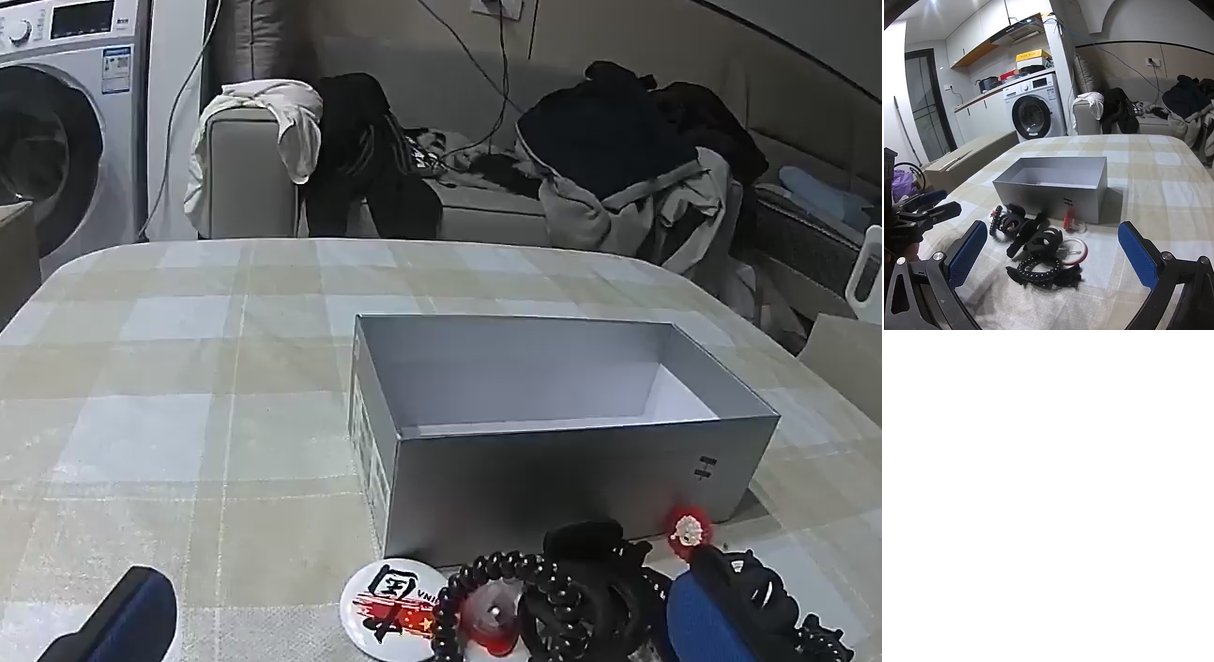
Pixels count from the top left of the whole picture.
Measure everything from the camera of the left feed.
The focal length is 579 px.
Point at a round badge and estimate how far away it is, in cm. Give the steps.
Pixel: (393, 610)
Edges: (340, 601), (432, 617)
Apparent span = √((432 − 340)² + (617 − 601)²) = 93 px
Physical span ≈ 3.3 cm
Distance from the camera = focal length × physical span ÷ apparent span = 579 × 3.3 ÷ 93 = 20.5 cm
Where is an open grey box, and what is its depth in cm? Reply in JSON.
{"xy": [571, 464], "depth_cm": 21.0}
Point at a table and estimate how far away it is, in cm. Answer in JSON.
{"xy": [158, 427], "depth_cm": 27.9}
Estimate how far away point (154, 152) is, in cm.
115.3
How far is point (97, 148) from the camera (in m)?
1.018
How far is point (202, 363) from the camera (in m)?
0.339
